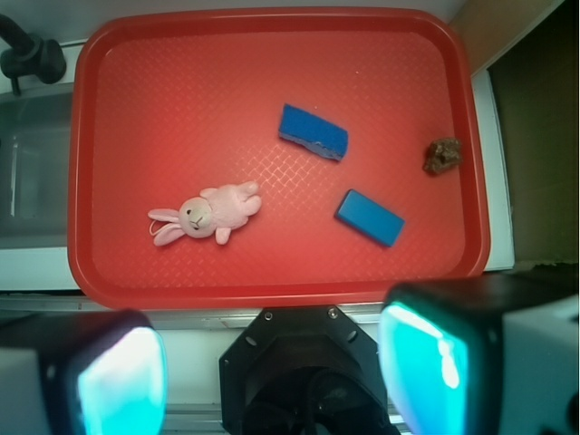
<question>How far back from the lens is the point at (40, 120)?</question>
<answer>I'd estimate 318 millimetres.</answer>
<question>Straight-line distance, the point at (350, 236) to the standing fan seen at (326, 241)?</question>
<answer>I can't see the standing fan here.</answer>
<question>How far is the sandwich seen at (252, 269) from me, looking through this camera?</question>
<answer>I can't see the sandwich here.</answer>
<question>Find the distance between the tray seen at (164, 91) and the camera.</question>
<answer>315 millimetres.</answer>
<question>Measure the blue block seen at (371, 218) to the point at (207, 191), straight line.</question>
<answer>It's about 160 millimetres.</answer>
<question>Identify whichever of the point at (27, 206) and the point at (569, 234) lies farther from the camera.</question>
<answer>My answer is the point at (27, 206).</answer>
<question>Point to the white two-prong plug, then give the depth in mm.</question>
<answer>I don't see the white two-prong plug anywhere in the frame.</answer>
